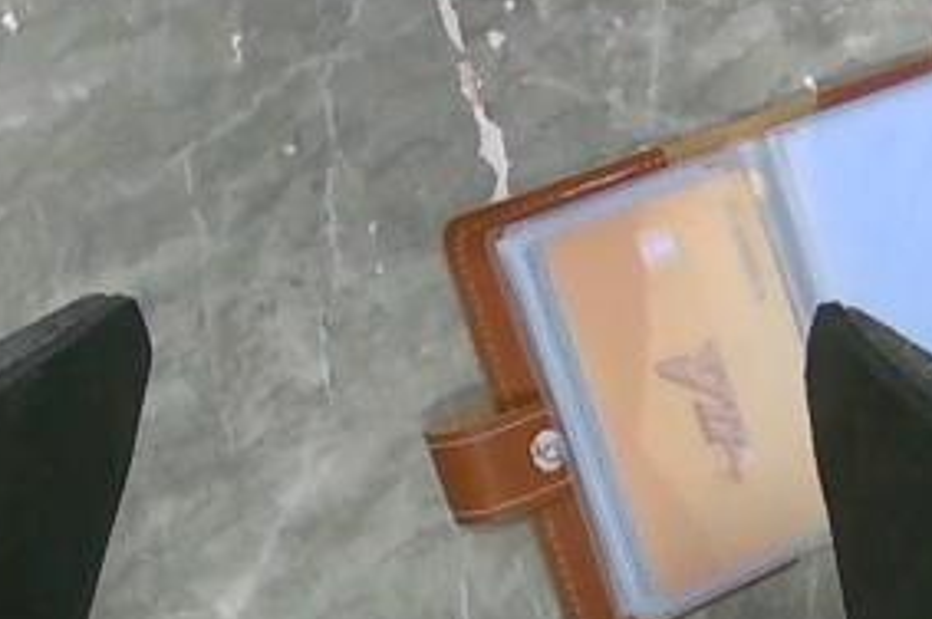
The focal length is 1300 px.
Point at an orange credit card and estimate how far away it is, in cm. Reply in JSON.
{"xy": [683, 330], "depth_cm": 29.5}
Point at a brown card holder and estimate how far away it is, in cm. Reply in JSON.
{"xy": [495, 456], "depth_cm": 27.8}
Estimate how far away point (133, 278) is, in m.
0.275
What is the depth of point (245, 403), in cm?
27.9
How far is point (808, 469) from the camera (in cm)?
30.1
